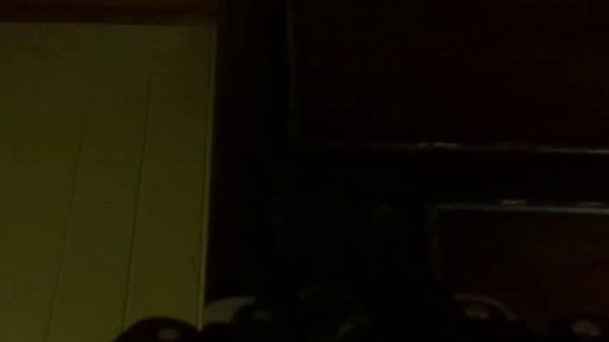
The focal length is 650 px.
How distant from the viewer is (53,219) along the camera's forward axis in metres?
0.78

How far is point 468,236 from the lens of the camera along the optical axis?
0.19 m

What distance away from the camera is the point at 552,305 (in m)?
0.18

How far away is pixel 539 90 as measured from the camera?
22.9 cm

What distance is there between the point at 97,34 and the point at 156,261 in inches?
15.41

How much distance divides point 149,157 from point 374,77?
2.174 ft

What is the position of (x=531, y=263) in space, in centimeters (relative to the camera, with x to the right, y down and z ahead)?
(6.1, 2.5, 18.4)

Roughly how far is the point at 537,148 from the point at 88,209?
26.74 inches

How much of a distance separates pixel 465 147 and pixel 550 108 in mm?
36

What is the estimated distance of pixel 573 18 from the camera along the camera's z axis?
25.3 cm

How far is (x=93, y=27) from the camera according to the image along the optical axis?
3.150ft

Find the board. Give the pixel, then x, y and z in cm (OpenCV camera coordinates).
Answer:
(356, 248), at (1.4, 2.1, 17.8)

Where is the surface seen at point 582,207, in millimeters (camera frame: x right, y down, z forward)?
(79, 11, 199)

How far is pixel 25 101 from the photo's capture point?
0.87 m

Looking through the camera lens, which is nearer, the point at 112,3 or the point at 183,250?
the point at 183,250

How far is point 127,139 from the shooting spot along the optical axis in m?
0.86

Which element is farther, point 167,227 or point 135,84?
point 135,84

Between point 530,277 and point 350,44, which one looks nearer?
point 530,277
